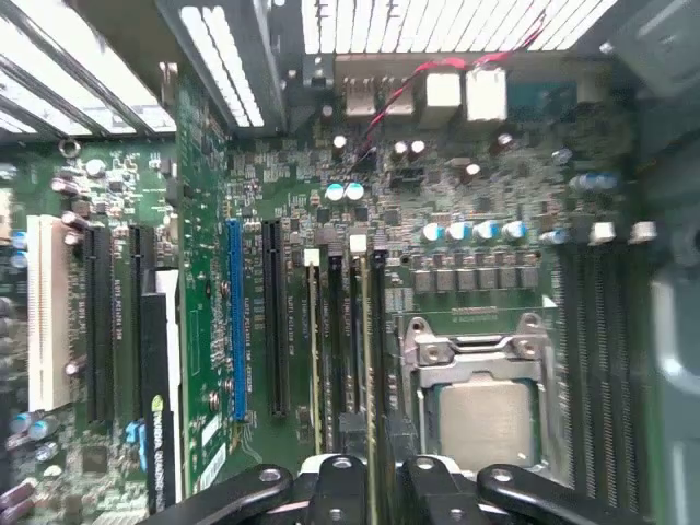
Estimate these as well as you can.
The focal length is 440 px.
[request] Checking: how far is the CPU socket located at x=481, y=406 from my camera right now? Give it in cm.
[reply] 20.2
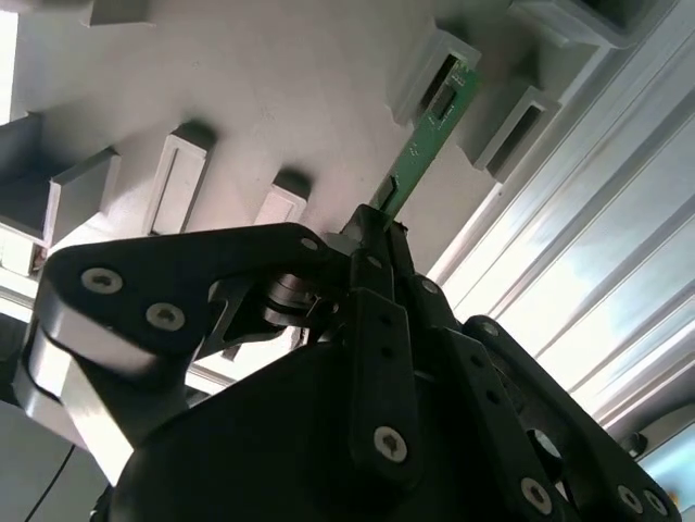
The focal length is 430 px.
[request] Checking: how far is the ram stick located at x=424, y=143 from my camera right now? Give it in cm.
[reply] 15.9
